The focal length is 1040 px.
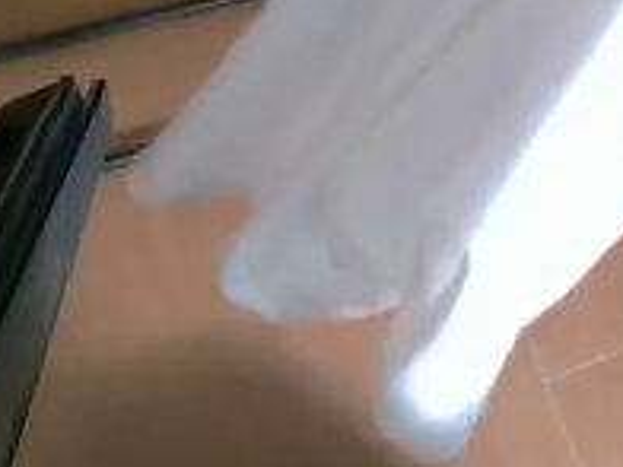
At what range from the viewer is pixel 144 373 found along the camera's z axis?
4.033 ft

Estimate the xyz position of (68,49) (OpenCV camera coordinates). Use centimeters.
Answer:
(-29.0, -22.5, 127.6)

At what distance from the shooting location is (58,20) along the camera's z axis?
1.282 meters

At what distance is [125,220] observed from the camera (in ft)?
4.127

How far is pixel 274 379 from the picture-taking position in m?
1.259

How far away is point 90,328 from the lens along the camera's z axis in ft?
4.026

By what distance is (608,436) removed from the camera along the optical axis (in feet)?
4.471

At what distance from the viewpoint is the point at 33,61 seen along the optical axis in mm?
1266

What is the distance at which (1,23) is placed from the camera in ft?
4.155

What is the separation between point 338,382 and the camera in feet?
4.185

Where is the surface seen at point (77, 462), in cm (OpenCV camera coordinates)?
(-25.3, 24.9, 119.7)

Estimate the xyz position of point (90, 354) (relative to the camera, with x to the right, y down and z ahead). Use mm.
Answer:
(-246, 134, 1222)
